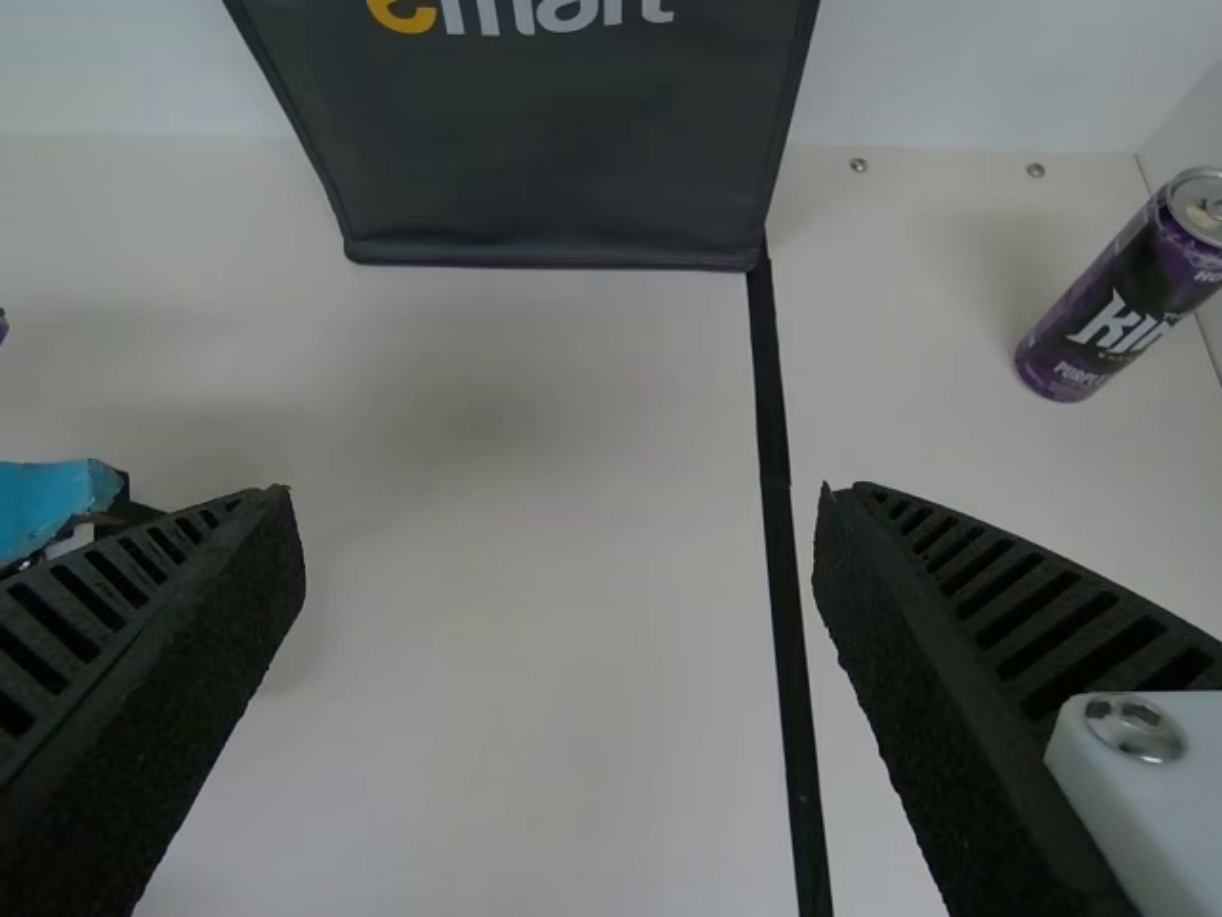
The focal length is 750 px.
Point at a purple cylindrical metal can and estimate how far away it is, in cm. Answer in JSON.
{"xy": [1127, 298], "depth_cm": 41.1}
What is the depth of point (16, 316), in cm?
51.3
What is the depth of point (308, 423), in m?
0.483
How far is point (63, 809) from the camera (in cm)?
6.3
